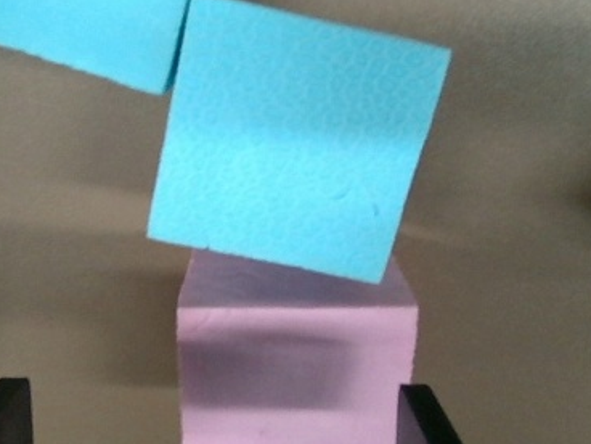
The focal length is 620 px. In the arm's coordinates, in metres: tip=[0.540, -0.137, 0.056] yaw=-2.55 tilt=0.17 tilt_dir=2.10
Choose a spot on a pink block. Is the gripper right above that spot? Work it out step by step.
Pink block: pixel (297, 357)
Spot straight below the gripper: (215, 408)
Error right in the image ~ 0.022 m
Error up in the image ~ 0.015 m
Image right, in the arm's axes = (cos(yaw), sin(yaw)) = (cos(-2.55), sin(-2.55)) = (-0.830, -0.558)
Image up, in the arm's axes = (-sin(yaw), cos(yaw)) = (0.558, -0.830)
Move = error right * image right + error up * image up = 0.022 * (-0.830, -0.558) + 0.015 * (0.558, -0.830) = (-0.010, -0.025) m
Goal = tip + move = (0.540, -0.137) + (-0.010, -0.025) = (0.530, -0.162) m
Length of the move = sqrt((-0.010)**2 + (-0.025)**2) = 0.027 m
Lined up (within 0.02 m)? 0.027 >= 0.02, so no
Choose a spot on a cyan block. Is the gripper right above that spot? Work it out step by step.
Cyan block: pixel (301, 121)
Spot straight below the gripper: (215, 408)
Error right in the image ~ 0.023 m
Error up in the image ~ 0.079 m
Image right, in the arm's axes = (cos(yaw), sin(yaw)) = (cos(-2.55), sin(-2.55)) = (-0.830, -0.558)
Image up, in the arm's axes = (-sin(yaw), cos(yaw)) = (0.558, -0.830)
Move = error right * image right + error up * image up = 0.023 * (-0.830, -0.558) + 0.079 * (0.558, -0.830) = (0.025, -0.078) m
Goal = tip + move = (0.540, -0.137) + (0.025, -0.078) = (0.565, -0.215) m
Length of the move = sqrt(0.025**2 + (-0.078)**2) = 0.082 m
Lined up (within 0.02 m)? 0.082 >= 0.02, so no
